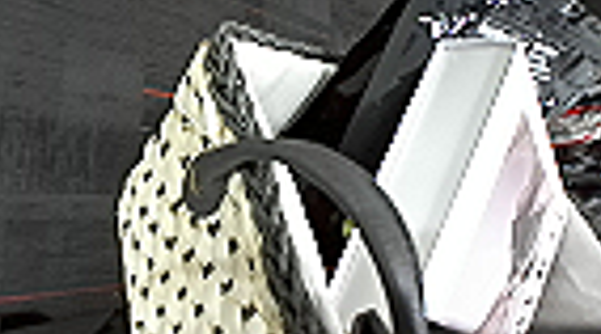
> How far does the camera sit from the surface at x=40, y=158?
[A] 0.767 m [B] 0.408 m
A
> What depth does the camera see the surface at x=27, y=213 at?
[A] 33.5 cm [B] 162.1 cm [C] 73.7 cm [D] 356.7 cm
C
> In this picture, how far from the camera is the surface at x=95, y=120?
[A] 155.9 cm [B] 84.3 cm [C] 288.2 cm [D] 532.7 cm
B
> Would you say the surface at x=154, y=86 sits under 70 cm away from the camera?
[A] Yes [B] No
B
